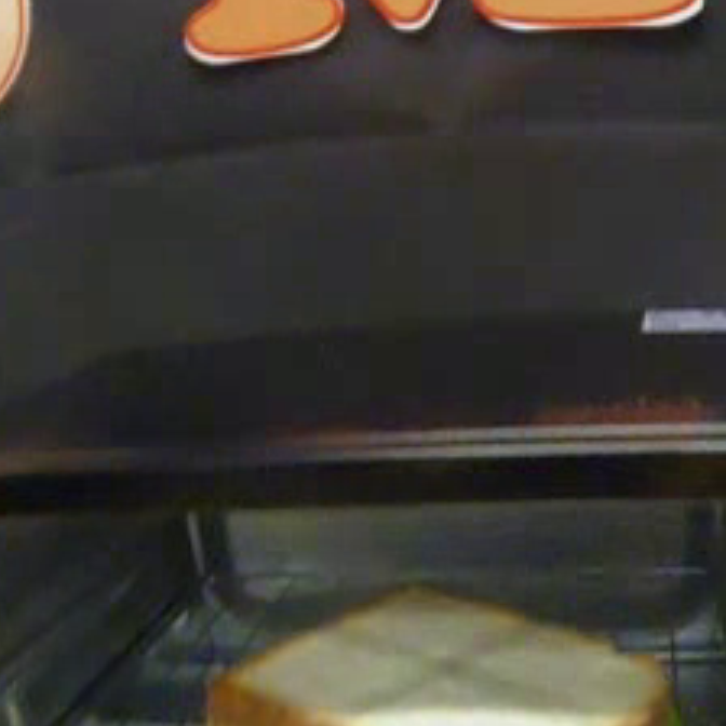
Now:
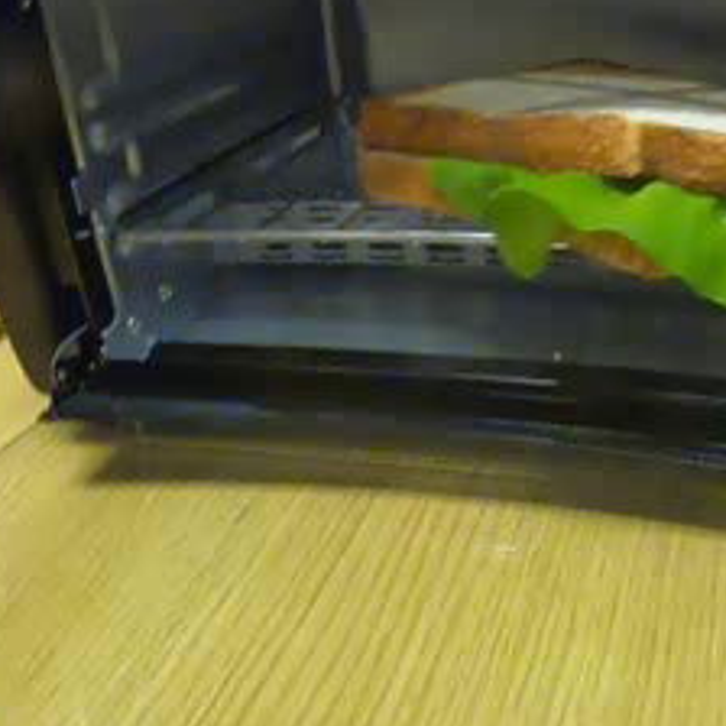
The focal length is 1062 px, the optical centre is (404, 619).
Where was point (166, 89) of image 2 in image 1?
[41, 631]
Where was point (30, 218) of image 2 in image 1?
out of view
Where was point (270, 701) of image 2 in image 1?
out of view
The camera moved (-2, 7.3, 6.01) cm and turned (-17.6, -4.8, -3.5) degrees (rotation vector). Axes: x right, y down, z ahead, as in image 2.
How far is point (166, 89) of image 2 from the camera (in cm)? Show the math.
Match in image 1: (41, 631)
Lens distortion: too large to triangulate
Depth ≈ 25.6 cm
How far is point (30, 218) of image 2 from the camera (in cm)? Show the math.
Match in image 1: out of view, so can't triangulate
Depth ≈ 23.3 cm
